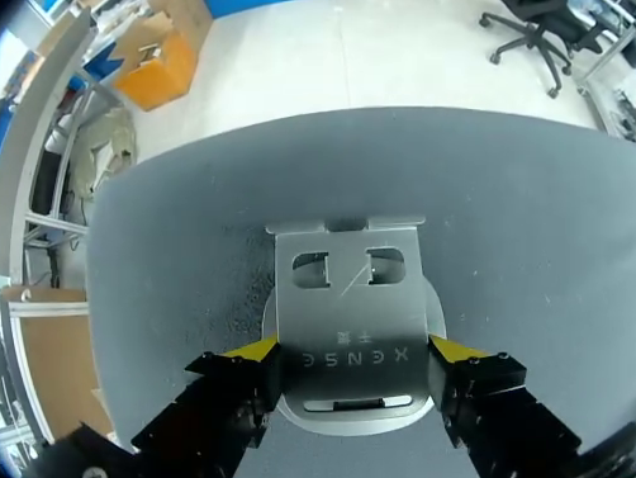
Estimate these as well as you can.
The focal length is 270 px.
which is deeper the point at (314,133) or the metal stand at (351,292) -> point at (314,133)
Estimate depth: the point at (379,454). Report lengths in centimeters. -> 11.5
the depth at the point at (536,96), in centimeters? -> 86.9
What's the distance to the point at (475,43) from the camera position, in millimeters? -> 967
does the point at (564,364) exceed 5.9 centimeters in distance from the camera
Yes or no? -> Yes.
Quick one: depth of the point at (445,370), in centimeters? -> 7.3
